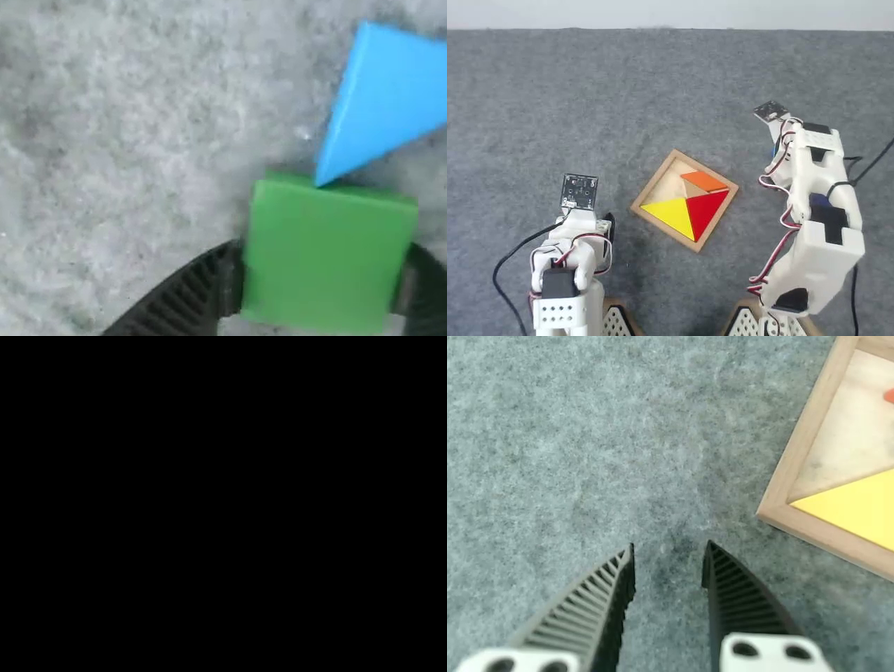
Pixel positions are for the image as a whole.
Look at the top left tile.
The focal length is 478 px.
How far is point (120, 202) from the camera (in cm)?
11.2
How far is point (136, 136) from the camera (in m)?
0.105
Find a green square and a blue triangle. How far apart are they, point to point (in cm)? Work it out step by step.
Green square: at (327, 254), depth ≈ 10.9 cm
Blue triangle: at (409, 96), depth ≈ 9.4 cm
Difference in the image plane ≈ 3.7 cm
Depth difference = 10.9 - 9.4 = 1.5 cm
Distance = √(difference in the image plane² + depth difference²) = √(3.7² + 1.5²) = 4.0 cm
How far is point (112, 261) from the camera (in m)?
0.119
